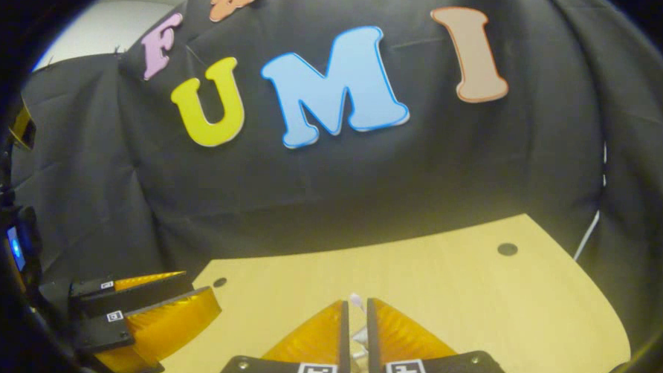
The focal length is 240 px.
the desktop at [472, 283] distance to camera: 0.403 m.
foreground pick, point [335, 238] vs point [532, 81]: Point [532, 81].
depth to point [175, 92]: 0.654 m.
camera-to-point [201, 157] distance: 0.713 m.
